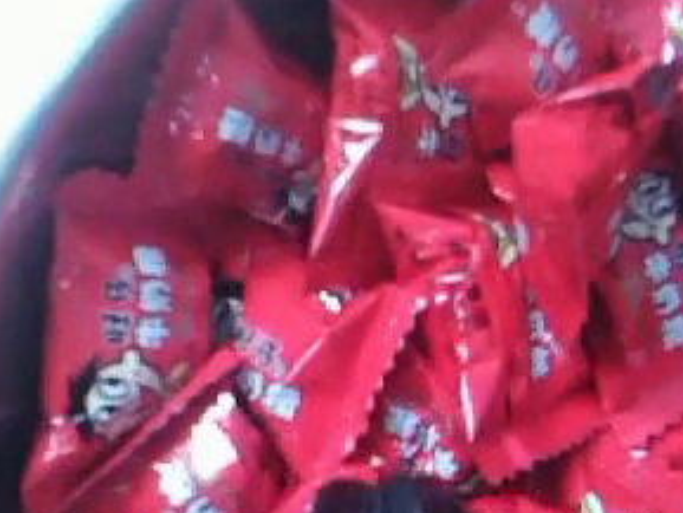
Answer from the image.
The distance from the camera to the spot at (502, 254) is 6.0 in.
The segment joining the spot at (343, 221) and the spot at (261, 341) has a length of 0.8 in.
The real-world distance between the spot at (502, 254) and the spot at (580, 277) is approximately 0.4 in.
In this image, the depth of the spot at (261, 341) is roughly 6.3 in.
